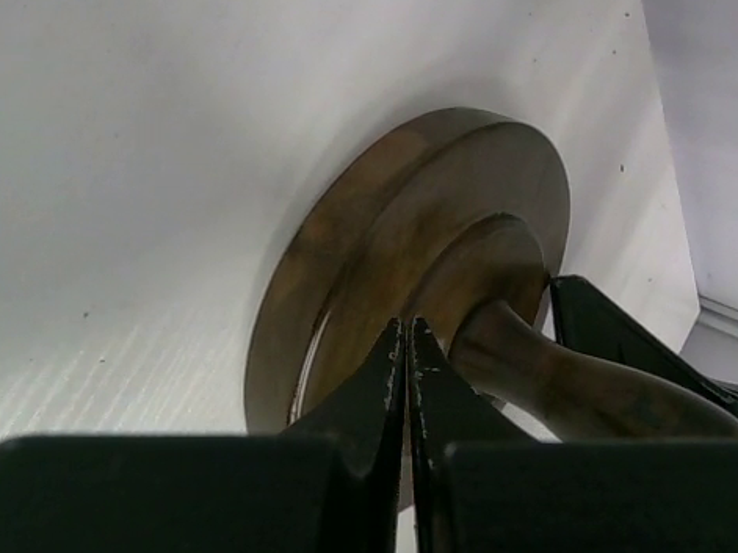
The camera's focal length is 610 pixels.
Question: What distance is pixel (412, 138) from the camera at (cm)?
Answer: 17.5 cm

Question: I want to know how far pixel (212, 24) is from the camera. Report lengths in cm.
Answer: 12.6 cm

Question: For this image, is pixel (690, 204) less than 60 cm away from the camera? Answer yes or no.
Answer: Yes

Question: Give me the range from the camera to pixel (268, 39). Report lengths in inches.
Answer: 5.4 in

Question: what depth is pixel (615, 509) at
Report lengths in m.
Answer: 0.032 m

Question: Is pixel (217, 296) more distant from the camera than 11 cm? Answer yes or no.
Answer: Yes

